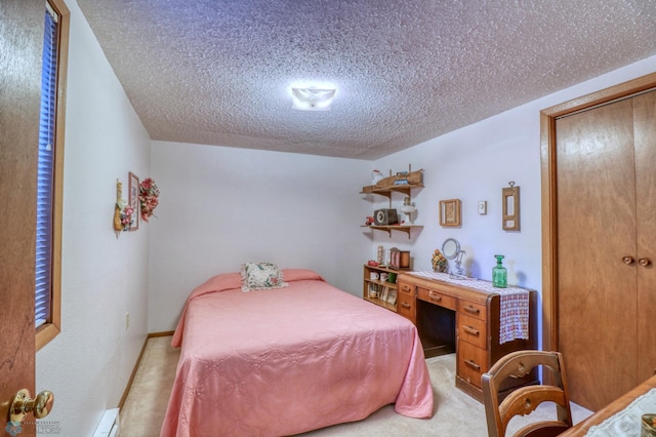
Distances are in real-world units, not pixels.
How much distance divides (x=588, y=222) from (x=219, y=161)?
3644 mm

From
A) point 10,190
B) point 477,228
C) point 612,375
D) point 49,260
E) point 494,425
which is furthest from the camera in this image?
point 477,228

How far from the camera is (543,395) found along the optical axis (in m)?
1.06

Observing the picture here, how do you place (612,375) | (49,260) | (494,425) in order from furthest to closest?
1. (612,375)
2. (49,260)
3. (494,425)

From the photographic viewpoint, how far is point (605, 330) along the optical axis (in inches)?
78.5

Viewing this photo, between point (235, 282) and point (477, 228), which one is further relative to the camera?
point (235, 282)

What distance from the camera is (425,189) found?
354 cm

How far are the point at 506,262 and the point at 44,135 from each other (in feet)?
9.89

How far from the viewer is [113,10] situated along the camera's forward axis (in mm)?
1388

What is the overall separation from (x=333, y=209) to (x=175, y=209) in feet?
6.67

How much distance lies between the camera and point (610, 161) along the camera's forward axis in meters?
1.98

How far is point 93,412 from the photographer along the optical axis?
1.53 metres

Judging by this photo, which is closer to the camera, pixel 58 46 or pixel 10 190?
pixel 10 190

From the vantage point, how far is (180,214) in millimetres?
3572

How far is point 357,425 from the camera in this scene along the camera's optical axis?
1952 millimetres

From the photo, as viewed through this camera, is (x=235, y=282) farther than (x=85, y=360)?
Yes

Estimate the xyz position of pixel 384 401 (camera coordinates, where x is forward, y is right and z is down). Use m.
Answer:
(2.08, 0.39, 1.26)

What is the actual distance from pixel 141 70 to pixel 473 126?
9.11 feet

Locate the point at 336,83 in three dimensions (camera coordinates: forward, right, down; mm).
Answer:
(2105, 61, -940)

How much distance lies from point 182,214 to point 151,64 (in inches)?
80.4

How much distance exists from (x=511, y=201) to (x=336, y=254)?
2.40m

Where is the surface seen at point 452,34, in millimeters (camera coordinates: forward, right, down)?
(1547, 638, -942)

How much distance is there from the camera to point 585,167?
2102mm
